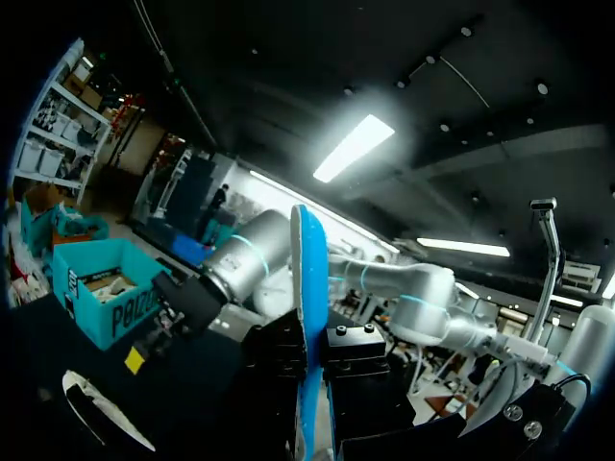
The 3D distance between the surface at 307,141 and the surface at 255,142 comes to one hundred forty-nine centimetres.
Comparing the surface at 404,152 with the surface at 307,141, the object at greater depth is the surface at 307,141.
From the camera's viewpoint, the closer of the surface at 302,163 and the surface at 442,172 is the surface at 442,172.
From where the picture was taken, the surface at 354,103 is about two hundred four centimetres away.
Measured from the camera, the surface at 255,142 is four hundred two centimetres away.
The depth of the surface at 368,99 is one hundred eighty-eight centimetres.
